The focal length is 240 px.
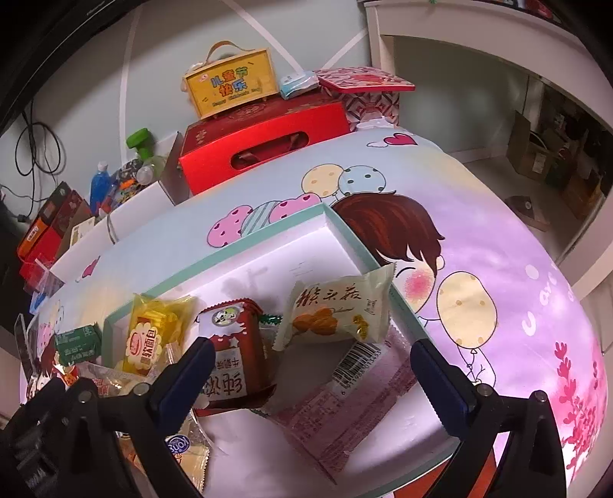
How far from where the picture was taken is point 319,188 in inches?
10.69

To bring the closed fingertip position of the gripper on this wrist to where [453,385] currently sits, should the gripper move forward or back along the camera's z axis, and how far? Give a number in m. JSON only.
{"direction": "back", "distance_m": 0.064}

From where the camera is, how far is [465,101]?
2.199 ft

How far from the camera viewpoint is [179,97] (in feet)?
1.39

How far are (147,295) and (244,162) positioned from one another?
0.29 metres

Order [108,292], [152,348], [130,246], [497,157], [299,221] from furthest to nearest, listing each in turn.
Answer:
[497,157], [130,246], [108,292], [299,221], [152,348]

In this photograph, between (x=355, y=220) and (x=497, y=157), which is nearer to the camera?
(x=355, y=220)

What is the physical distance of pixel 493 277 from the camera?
0.17 metres

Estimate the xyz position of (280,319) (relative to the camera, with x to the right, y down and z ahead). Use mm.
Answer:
(-23, 37, 174)

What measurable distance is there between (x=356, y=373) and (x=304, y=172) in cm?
26.0

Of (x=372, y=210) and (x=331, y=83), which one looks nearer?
(x=372, y=210)

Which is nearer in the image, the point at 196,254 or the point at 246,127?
the point at 196,254

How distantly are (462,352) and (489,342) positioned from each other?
28mm

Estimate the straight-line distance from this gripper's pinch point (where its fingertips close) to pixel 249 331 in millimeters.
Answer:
41

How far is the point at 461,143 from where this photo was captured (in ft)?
2.81

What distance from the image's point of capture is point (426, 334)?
13.4cm

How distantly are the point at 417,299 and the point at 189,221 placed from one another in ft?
0.99

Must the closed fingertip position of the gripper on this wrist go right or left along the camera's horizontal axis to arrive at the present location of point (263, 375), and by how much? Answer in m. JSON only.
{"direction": "left", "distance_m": 0.029}

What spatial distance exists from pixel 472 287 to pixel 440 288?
0.03 meters

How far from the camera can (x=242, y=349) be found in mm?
134

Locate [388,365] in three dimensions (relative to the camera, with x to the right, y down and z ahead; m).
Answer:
(0.045, 0.055, 0.123)

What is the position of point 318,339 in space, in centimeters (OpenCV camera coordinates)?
(0.5, 4.3, 14.2)

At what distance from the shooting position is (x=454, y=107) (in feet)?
2.27

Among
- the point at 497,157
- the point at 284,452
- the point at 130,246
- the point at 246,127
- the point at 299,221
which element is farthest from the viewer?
the point at 497,157

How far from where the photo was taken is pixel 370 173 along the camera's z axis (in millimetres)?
264

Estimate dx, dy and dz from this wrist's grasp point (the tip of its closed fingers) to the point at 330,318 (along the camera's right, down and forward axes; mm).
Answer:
(11, -7, 15)

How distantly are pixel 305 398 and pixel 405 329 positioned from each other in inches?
3.26
